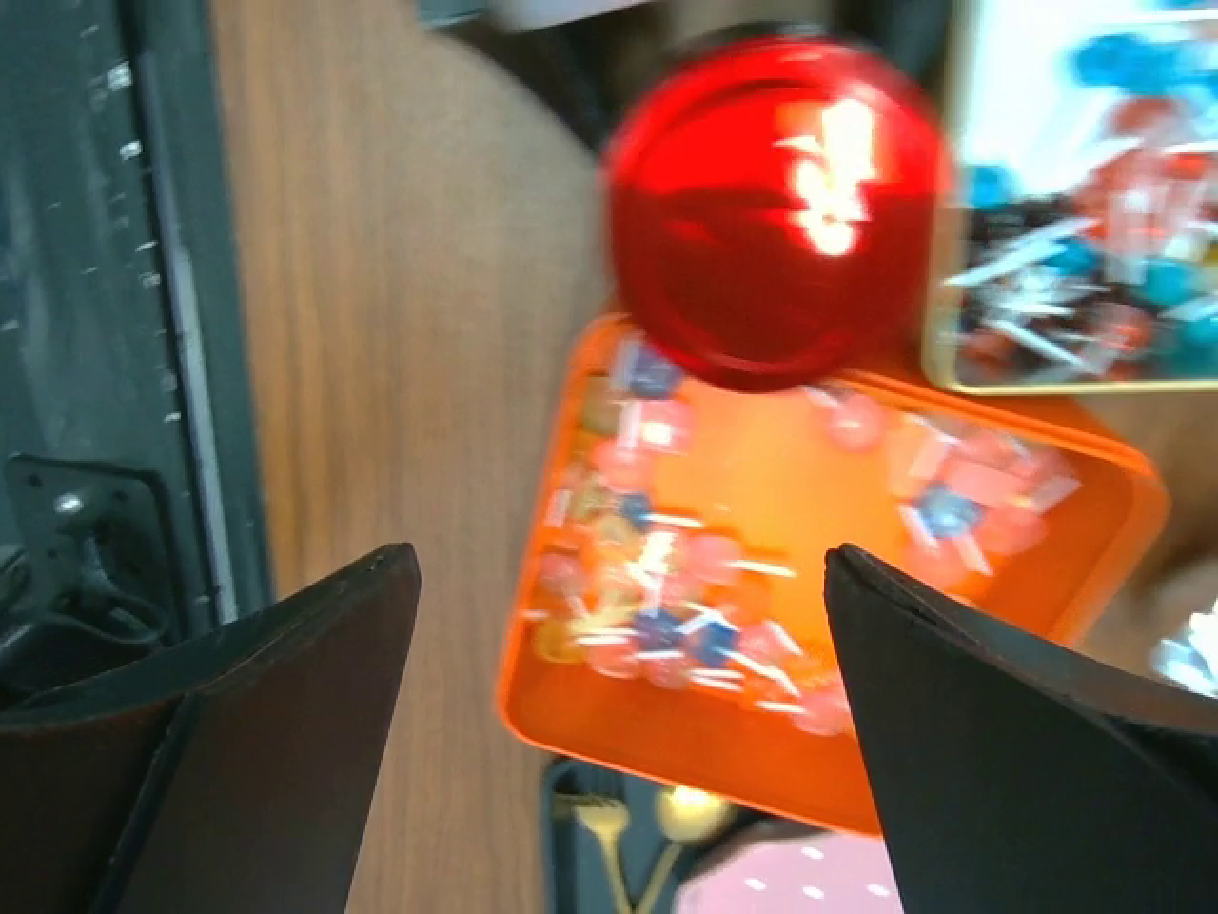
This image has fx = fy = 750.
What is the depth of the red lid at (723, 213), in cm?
12.8
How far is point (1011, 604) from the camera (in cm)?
29.1
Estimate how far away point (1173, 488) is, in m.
0.283
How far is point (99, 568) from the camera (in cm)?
34.5
